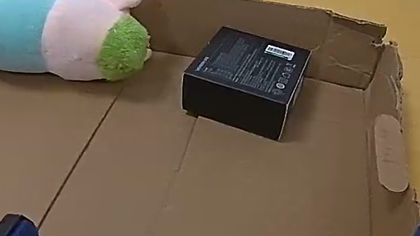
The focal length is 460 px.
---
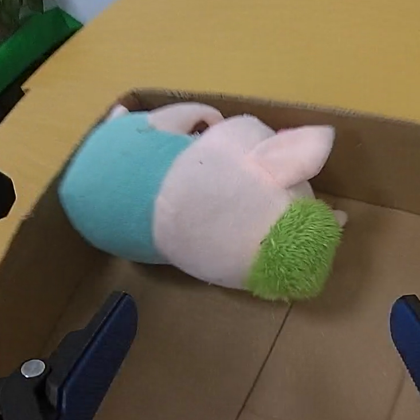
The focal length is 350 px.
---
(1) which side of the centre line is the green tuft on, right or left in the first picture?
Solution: left
